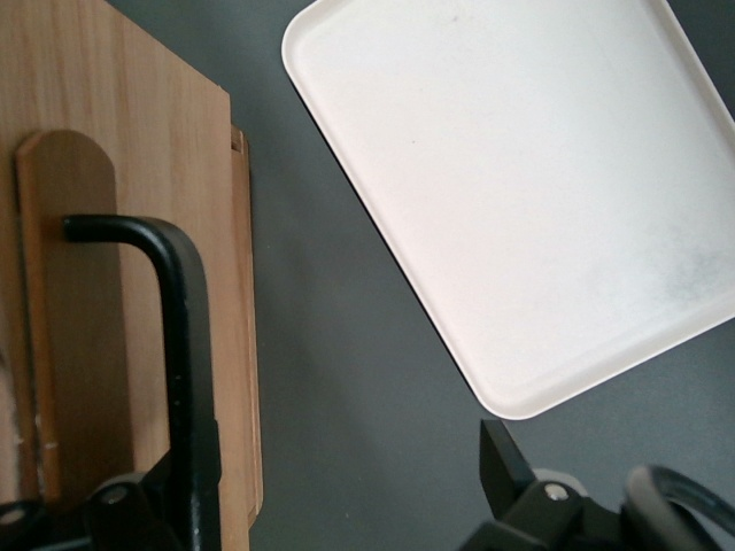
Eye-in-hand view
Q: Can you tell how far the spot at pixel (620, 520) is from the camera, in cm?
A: about 9.2 centimetres
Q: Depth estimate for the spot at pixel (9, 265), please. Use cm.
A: about 11.1 centimetres
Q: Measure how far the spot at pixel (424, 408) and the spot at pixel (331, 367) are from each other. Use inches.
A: about 3.5 inches
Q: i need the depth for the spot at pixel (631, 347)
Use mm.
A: about 357 millimetres
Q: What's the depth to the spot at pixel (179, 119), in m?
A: about 0.202 metres
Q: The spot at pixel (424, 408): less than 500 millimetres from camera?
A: yes
